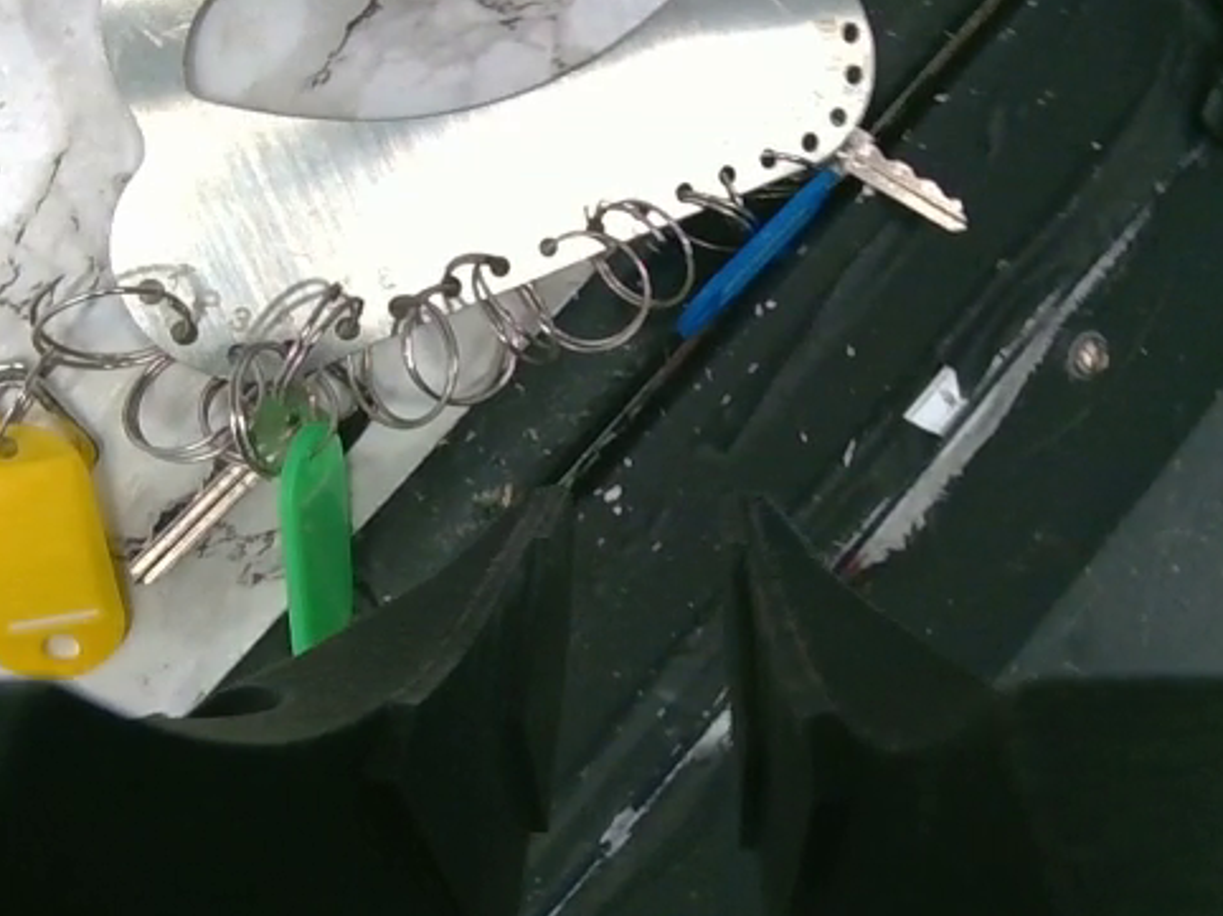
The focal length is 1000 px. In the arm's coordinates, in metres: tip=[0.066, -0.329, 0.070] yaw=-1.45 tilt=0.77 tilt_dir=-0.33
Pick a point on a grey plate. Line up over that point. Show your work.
Grey plate: at (244, 204)
Where the gripper would land: (545, 427)
Error right in the image ≈ -0.053 m
Error up in the image ≈ 0.046 m
Image right, in the arm's axes = (cos(yaw), sin(yaw)) = (cos(-1.45), sin(-1.45)) = (0.121, -0.993)
Image up, in the arm's axes = (-sin(yaw), cos(yaw)) = (0.993, 0.121)
Move = error right × image right + error up × image up = -0.053 × (0.121, -0.993) + 0.046 × (0.993, 0.121) = (0.039, 0.058) m
Goal = tip + move = (0.066, -0.329) + (0.039, 0.058) = (0.105, -0.271) m
Length of the move = √(0.039² + 0.058²) = 0.070 m
Lined up already (within 0.02 m)? 0.070 ≥ 0.02, so no
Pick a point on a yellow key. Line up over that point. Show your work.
Yellow key: at (19, 508)
Where the gripper would land: (545, 427)
Error right in the image ≈ -0.091 m
Error up in the image ≈ -0.003 m
Image right, in the arm's axes = (cos(yaw), sin(yaw)) = (cos(-1.45), sin(-1.45)) = (0.121, -0.993)
Image up, in the arm's axes = (-sin(yaw), cos(yaw)) = (0.993, 0.121)
Move = error right × image right + error up × image up = -0.091 × (0.121, -0.993) + (-0.003) × (0.993, 0.121) = (-0.014, 0.090) m
Goal = tip + move = (0.066, -0.329) + (-0.014, 0.090) = (0.052, -0.239) m
Length of the move = √((-0.014)² + 0.090²) = 0.091 m
Lined up already (within 0.02 m)? 0.091 ≥ 0.02, so no
